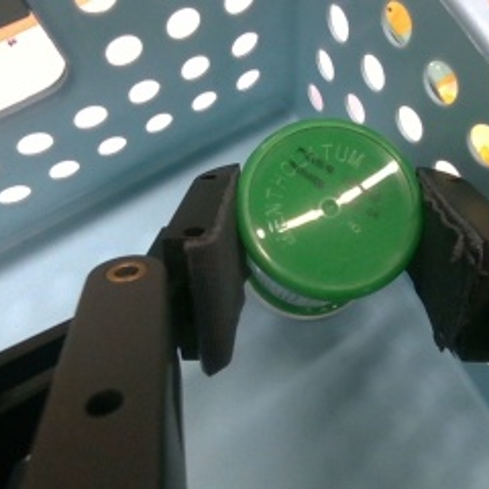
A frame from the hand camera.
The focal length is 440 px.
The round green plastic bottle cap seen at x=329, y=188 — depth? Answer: around 87 mm
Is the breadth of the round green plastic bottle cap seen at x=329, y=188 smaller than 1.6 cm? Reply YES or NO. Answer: NO
